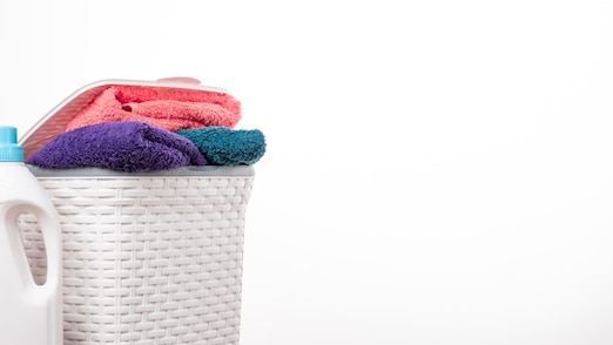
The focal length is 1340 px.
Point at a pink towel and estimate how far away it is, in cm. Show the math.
Location: (159, 107)
Edge pixels: (76, 114), (238, 107)
Apparent span = √((238 - 76)² + (114 - 107)²) = 162 px
True span ≈ 17.8 cm
Distance = focal length × true span / apparent span = 1340 × 17.8 / 162 = 147.2 cm
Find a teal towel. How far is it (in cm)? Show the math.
Location: (227, 144)
Edge pixels: (176, 133), (264, 150)
Apparent span = √((264 - 176)² + (150 - 133)²) = 90 px
True span ≈ 9.8 cm
Distance = focal length × true span / apparent span = 1340 × 9.8 / 90 = 145.9 cm
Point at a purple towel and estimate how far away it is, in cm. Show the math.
Location: (118, 149)
Edge pixels: (26, 161), (197, 149)
Apparent span = √((197 - 26)² + (161 - 149)²) = 171 px
True span ≈ 17.7 cm
Distance = focal length × true span / apparent span = 1340 × 17.7 / 171 = 138.7 cm
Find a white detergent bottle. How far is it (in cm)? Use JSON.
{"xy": [0, 293], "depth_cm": 133.0}
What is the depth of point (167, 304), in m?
1.44
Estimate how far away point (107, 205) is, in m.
1.40
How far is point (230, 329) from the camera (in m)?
1.52
